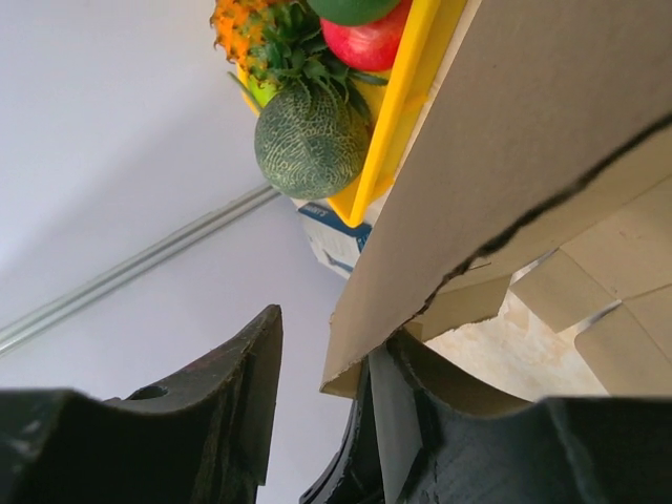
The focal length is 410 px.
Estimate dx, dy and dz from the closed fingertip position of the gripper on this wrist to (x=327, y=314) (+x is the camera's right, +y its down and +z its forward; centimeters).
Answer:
(-1.3, 9.3, 64.1)

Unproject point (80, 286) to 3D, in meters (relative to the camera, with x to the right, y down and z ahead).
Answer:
(-0.463, 0.055, 0.739)

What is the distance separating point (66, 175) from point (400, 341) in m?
0.570

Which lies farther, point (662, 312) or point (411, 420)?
point (662, 312)

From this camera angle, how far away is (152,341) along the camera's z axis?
73.7 cm

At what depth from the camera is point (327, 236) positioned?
660mm

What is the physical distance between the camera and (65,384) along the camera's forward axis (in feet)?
2.278

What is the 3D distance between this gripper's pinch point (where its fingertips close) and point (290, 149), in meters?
0.274

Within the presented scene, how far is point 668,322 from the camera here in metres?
0.279

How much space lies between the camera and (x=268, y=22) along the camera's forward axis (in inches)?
13.82

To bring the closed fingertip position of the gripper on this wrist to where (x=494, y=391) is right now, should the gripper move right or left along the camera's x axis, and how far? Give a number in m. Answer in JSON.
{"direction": "right", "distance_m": 0.033}

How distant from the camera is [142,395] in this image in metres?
0.069

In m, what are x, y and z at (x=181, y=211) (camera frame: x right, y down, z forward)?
(-0.282, -0.080, 0.749)

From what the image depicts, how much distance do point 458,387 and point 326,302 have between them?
72.7cm

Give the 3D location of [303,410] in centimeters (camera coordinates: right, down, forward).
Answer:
(-5.6, 27.1, 72.0)

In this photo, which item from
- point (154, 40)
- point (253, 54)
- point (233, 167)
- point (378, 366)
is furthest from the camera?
point (233, 167)

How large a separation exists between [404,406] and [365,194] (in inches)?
13.70

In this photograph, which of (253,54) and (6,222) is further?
(6,222)

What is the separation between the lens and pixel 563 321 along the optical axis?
1.183ft

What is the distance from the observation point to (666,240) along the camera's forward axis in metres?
0.248

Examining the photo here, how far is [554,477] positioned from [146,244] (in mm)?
821

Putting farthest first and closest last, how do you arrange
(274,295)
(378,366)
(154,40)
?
(274,295) → (154,40) → (378,366)

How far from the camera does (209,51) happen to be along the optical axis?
50.7cm

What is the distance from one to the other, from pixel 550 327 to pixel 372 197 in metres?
0.213

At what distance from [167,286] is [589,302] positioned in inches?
27.20

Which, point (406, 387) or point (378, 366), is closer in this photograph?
point (406, 387)

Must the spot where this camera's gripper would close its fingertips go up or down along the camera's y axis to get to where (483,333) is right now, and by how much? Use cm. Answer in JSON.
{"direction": "down", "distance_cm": 7.3}
